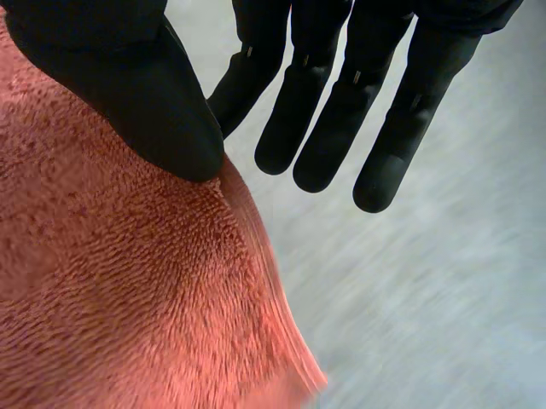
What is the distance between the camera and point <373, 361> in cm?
60.7 centimetres
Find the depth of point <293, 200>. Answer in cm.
60.3 centimetres
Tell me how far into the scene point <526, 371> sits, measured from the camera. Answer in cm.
73.6 centimetres
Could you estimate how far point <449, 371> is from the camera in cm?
66.2 centimetres
